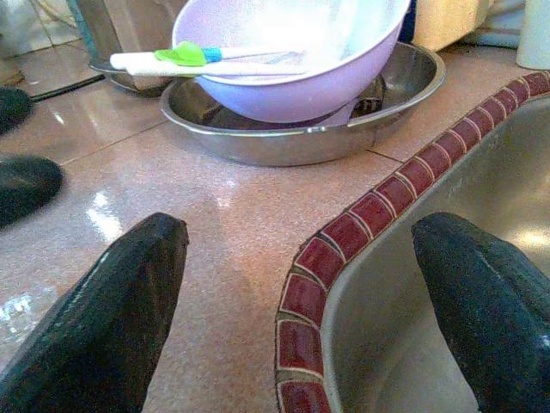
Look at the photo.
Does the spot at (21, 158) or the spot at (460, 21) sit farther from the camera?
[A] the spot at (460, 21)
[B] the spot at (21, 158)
A
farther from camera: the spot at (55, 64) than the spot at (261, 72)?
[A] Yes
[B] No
A
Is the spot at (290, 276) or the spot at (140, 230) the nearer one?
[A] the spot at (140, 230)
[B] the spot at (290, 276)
A
